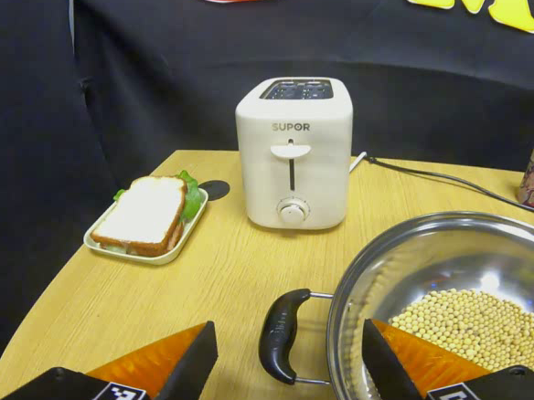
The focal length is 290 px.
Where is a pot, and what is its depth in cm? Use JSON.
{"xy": [443, 251], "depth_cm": 23.9}
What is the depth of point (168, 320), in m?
0.23
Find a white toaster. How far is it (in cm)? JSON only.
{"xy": [293, 114], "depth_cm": 25.1}
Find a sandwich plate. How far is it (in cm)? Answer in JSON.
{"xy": [94, 247], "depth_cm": 27.9}
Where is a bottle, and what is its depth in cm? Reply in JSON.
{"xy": [533, 192], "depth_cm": 34.8}
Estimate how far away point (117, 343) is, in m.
0.19
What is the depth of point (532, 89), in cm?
46.4
